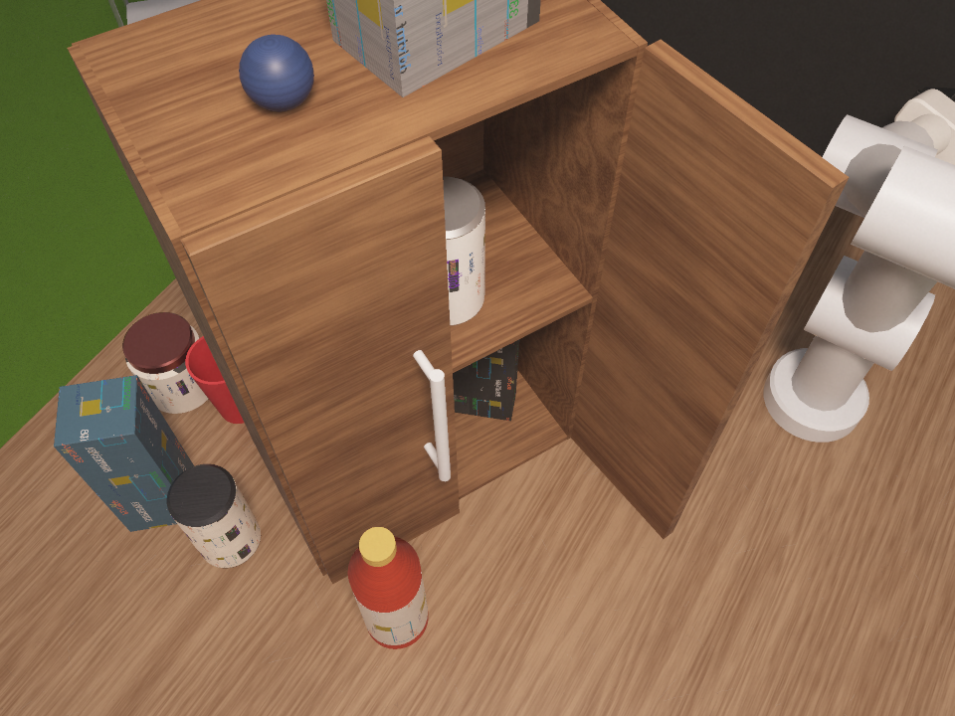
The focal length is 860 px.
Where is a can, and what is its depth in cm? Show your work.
Location: (214, 515)
Edges: (187, 536), (242, 495)
Apparent size = √((242 - 187)² + (536 - 495)²) = 69 px
Actual size ≈ 6.4 cm
Depth = focal length × actual size / apparent size = 860 × 6.4 / 69 = 79.8 cm
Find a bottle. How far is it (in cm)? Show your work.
Location: (389, 589)
Edges: (354, 594), (421, 581)
Apparent size = √((421 - 354)² + (594 - 581)²) = 68 px
Actual size ≈ 5.9 cm
Depth = focal length × actual size / apparent size = 860 × 5.9 / 68 = 74.6 cm
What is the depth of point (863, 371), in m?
0.912
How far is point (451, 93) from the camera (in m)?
0.525
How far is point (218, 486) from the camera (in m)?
0.833
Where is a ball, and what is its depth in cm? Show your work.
Location: (276, 73)
Edges: (276, 35), (276, 110)
Apparent size = 110 - 35 = 75 px
Actual size ≈ 4.1 cm
Depth = focal length × actual size / apparent size = 860 × 4.1 / 75 = 47.0 cm
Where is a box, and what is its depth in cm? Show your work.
Location: (120, 447)
Edges: (82, 478), (167, 424)
Apparent size = √((167 - 82)² + (478 - 424)²) = 101 px
Actual size ≈ 9.3 cm
Depth = focal length × actual size / apparent size = 860 × 9.3 / 101 = 79.2 cm
